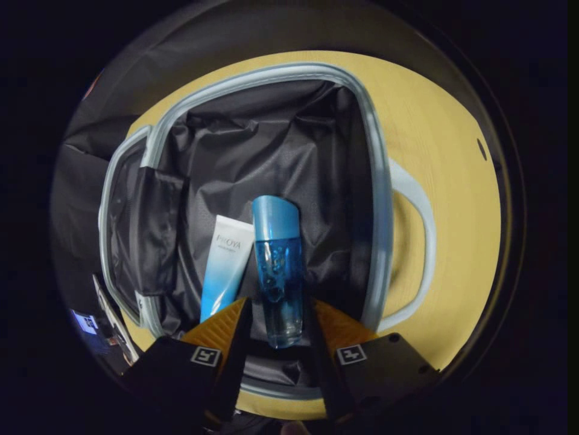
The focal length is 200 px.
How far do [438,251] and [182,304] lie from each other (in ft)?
0.971

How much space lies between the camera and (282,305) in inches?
5.24

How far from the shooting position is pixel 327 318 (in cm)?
10.1

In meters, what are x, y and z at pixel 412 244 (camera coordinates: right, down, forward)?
(0.118, 0.028, 0.153)

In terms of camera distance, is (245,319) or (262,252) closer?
(245,319)

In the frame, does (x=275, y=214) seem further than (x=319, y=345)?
Yes

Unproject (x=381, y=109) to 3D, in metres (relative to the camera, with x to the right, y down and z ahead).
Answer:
(0.104, -0.135, 0.163)

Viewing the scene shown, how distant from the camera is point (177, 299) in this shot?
0.614 feet

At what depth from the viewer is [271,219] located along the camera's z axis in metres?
0.138

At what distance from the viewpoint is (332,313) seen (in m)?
0.106

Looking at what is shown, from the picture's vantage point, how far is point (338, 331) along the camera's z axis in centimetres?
8.3

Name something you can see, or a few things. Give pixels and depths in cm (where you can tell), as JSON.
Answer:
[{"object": "tube", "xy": [224, 266]}, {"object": "open suitcase", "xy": [374, 181]}, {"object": "blue bottle", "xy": [278, 272], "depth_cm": 13.6}]

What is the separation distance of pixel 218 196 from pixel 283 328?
0.153 meters

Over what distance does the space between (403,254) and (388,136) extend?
13.2 centimetres

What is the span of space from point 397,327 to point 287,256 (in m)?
0.156

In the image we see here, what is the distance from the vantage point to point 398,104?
0.518 feet

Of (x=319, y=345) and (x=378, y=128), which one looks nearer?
(x=319, y=345)

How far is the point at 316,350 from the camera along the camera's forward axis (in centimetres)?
7.0
